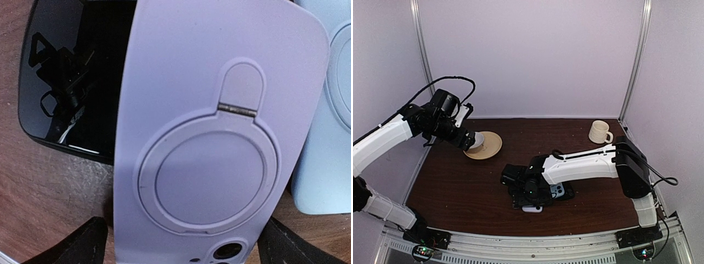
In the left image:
Question: Which way is the phone case at 219,110 from the fingertips, left or right, and how far? Tell me briefly.
Answer: 1.2 cm to the right, roughly.

Question: Please report the up or down distance, in the wrist camera image, between the gripper's pointing line and the phone case at 219,110. Tell me briefly.
Answer: Estimate: 6.9 cm up.

